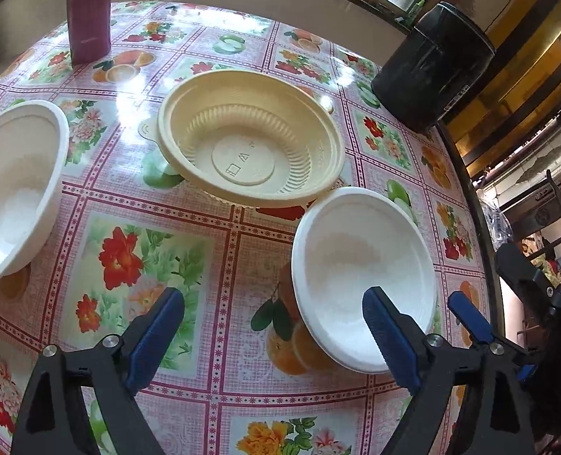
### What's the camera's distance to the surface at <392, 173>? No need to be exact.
about 0.29 m

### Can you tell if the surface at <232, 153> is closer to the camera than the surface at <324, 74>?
yes

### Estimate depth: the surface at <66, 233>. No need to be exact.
about 0.13 m

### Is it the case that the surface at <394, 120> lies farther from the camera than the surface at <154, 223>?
yes

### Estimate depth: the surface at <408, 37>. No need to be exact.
about 0.29 m

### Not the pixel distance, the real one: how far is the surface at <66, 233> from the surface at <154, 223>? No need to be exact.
about 0.07 m

